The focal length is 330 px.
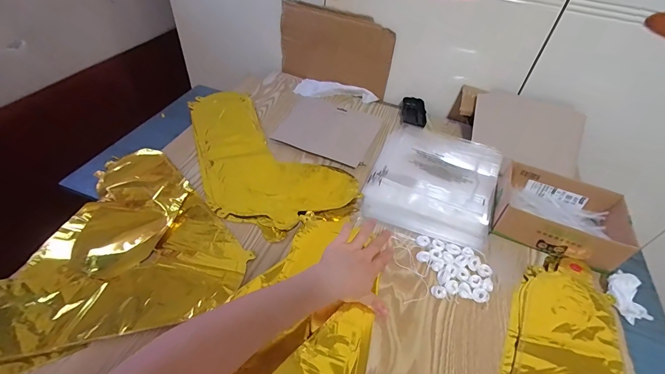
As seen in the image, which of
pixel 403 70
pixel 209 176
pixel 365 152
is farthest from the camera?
pixel 403 70

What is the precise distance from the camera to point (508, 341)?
0.44 metres

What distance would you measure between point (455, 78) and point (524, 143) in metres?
0.21

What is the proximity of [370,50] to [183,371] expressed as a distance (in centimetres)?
78.6

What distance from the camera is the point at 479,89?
74.2 cm

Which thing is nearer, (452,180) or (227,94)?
(452,180)

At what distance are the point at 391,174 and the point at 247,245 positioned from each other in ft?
0.96

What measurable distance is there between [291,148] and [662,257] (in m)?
1.46

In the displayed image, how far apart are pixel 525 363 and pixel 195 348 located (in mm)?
391

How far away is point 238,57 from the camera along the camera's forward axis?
117.2 centimetres

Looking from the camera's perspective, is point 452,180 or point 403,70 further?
point 403,70

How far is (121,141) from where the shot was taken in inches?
26.20

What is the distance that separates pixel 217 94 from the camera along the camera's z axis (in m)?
0.79

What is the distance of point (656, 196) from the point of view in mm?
778

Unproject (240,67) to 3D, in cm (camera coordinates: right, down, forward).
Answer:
(-32.9, -43.0, 118.8)

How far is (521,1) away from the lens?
63.4cm

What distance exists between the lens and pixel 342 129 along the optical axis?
0.72m

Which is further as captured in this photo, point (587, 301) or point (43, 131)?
point (43, 131)

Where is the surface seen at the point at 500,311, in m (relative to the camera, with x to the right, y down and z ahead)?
(0.236, 0.175, 0.464)

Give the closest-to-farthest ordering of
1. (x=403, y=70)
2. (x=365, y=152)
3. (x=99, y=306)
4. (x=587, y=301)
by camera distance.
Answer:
1. (x=99, y=306)
2. (x=587, y=301)
3. (x=365, y=152)
4. (x=403, y=70)

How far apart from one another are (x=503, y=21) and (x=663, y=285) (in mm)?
1249

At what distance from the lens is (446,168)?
2.130 feet

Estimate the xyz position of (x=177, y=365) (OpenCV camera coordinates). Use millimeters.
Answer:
(-130, 149, 276)
